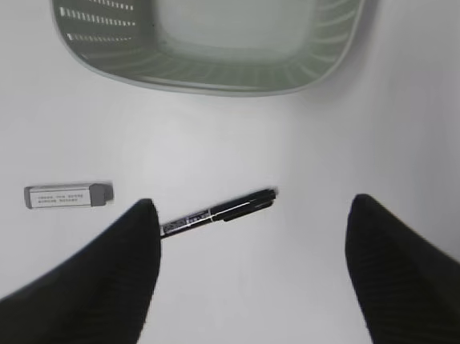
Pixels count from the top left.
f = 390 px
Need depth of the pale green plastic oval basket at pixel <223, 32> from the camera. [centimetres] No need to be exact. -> Approximately 27 centimetres.
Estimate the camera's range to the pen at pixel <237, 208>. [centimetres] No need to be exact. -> Estimated at 29 centimetres.
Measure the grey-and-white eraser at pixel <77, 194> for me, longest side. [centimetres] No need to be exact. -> 6 centimetres.
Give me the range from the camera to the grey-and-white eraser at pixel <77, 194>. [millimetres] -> It's 289 millimetres away.
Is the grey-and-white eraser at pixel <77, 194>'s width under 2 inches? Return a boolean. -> True
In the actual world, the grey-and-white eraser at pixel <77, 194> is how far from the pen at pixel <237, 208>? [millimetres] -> It comes to 117 millimetres.
